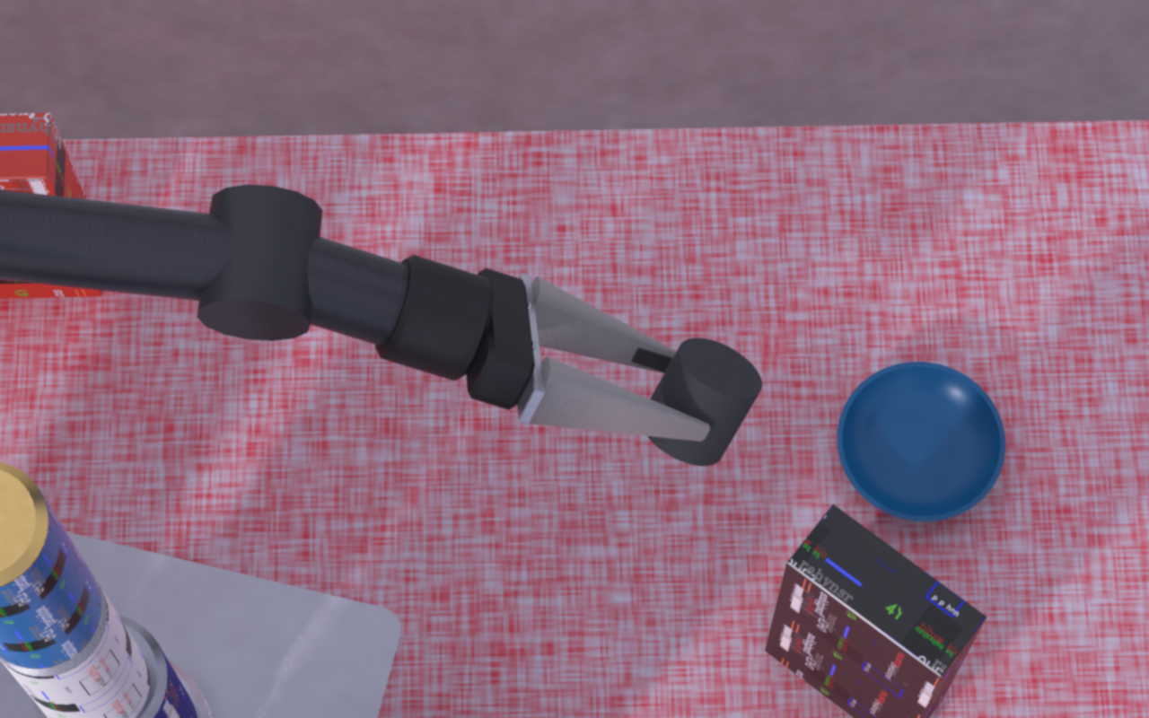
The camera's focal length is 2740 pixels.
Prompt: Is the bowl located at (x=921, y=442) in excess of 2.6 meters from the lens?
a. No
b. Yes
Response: a

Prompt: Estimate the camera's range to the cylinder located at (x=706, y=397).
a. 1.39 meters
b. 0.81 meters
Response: a

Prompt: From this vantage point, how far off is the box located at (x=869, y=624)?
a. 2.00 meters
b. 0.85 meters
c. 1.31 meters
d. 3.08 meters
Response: c

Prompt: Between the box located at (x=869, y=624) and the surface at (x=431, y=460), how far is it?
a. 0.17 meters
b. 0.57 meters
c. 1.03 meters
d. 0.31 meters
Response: d

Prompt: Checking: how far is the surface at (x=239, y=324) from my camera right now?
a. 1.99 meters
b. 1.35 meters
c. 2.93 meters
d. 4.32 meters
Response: b

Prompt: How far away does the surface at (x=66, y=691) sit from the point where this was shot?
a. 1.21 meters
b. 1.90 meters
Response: a

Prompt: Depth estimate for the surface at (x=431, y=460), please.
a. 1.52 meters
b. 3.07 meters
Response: a

